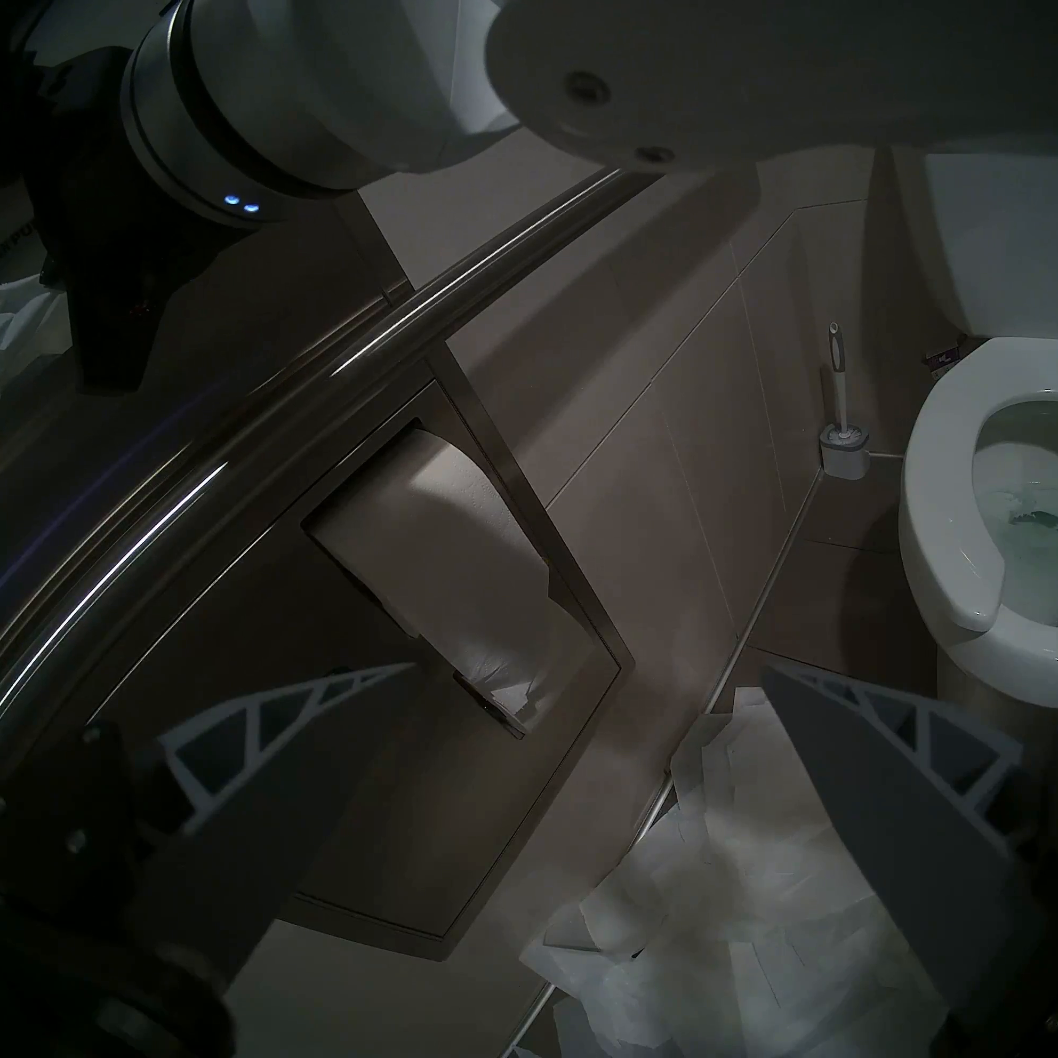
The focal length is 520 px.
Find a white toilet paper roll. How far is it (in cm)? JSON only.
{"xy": [451, 547], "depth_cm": 39.7}
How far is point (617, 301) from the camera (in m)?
0.585
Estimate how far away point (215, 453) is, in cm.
26.7
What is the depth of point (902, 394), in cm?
108.5
